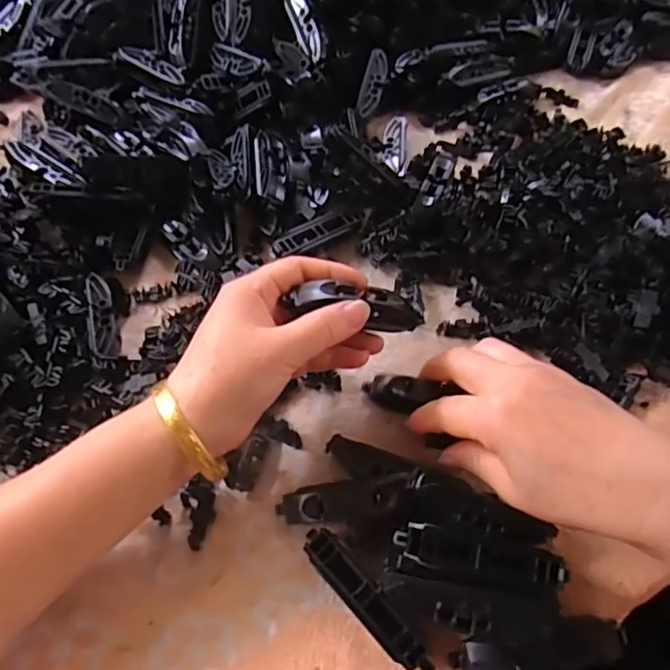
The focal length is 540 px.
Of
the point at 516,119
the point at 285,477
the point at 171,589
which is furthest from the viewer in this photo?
the point at 516,119

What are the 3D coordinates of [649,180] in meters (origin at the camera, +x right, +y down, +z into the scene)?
(0.226, -0.111, 0.386)

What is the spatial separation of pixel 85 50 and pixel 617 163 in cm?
46.6

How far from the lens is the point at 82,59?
483 mm

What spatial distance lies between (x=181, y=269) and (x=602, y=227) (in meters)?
0.293

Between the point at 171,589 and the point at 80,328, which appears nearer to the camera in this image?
the point at 171,589

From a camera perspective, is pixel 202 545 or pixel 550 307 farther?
pixel 550 307

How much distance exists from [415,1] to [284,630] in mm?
510

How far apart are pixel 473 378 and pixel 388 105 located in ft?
0.966

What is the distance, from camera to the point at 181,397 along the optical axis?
24.5 cm

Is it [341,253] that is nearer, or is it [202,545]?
[202,545]

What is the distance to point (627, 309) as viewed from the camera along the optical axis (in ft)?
1.099

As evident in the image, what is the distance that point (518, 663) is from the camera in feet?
0.799

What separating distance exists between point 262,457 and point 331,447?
0.042 metres

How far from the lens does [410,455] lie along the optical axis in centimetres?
31.4

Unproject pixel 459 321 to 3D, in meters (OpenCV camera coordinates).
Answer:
(0.083, -0.009, 0.358)

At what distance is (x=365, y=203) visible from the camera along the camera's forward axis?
40.9cm

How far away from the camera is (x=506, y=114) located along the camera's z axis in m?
0.454

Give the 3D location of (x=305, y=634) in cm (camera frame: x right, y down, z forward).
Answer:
(-1.5, 14.9, 26.7)

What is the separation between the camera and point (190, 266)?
0.381 metres

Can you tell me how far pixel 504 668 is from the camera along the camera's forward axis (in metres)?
0.245

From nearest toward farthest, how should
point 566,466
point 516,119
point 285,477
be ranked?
point 566,466 < point 285,477 < point 516,119

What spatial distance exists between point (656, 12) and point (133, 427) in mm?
566
